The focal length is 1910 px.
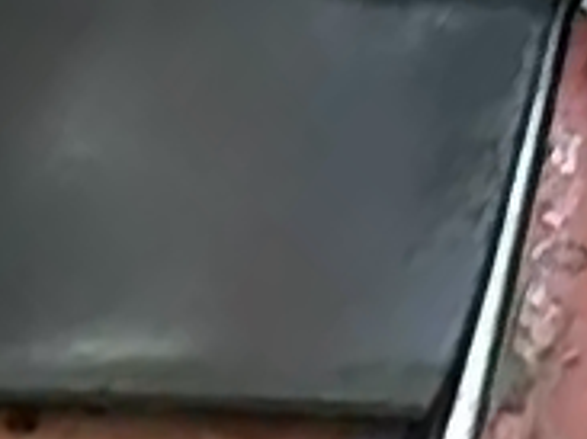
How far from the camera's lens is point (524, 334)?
69.8 centimetres

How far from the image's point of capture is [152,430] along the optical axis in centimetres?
65.9

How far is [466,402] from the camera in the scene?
0.654 metres

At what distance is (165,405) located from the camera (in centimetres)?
65.8

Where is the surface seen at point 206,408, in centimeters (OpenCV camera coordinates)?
(-2.9, 6.5, 65.8)

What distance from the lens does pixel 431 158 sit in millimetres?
780

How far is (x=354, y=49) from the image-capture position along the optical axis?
844 millimetres

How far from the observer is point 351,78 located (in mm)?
832

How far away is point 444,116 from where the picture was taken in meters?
0.779

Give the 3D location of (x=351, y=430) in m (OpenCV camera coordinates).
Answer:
(0.019, 0.071, 0.639)

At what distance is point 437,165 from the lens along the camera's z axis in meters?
0.778

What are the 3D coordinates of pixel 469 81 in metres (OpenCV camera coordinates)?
(0.074, -0.058, 0.804)
